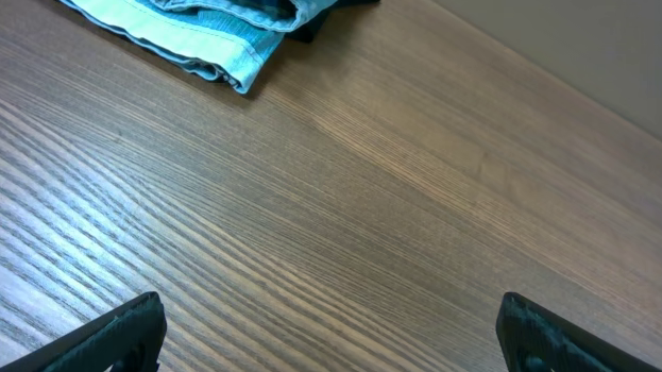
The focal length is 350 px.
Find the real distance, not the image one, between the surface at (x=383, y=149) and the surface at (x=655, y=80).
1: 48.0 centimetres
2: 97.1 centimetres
1
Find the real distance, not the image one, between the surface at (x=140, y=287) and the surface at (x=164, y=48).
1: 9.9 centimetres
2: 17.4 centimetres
2
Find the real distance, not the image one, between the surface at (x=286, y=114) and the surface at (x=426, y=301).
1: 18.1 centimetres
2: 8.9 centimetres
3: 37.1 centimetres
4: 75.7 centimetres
1
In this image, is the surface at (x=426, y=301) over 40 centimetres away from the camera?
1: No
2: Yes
1
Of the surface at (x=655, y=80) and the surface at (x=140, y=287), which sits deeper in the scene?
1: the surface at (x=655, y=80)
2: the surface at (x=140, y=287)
1
